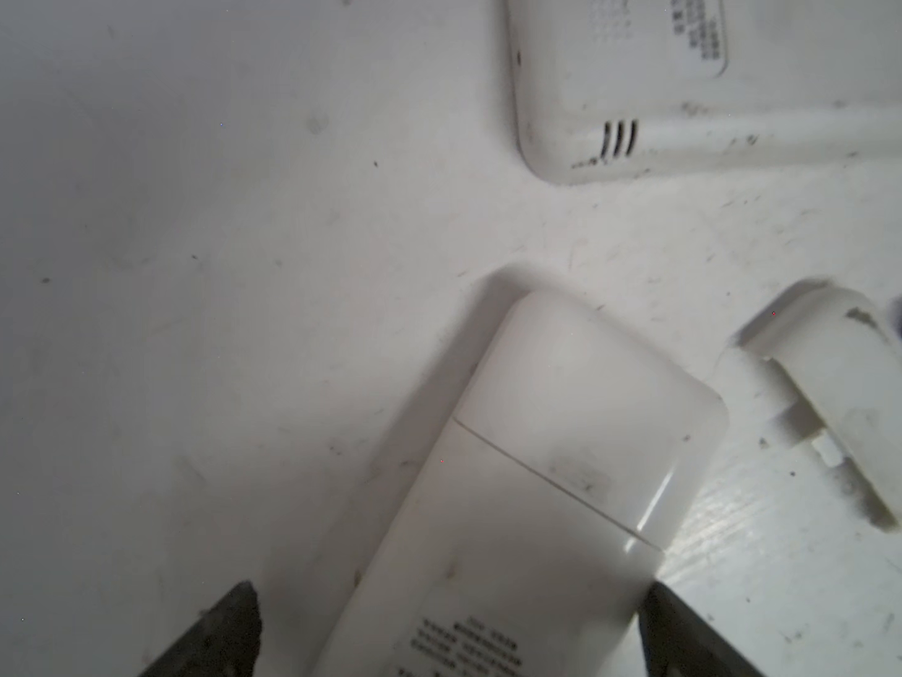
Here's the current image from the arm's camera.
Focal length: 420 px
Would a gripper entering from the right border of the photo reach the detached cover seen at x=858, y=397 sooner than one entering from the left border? Yes.
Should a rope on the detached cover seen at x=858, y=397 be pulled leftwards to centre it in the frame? Yes.
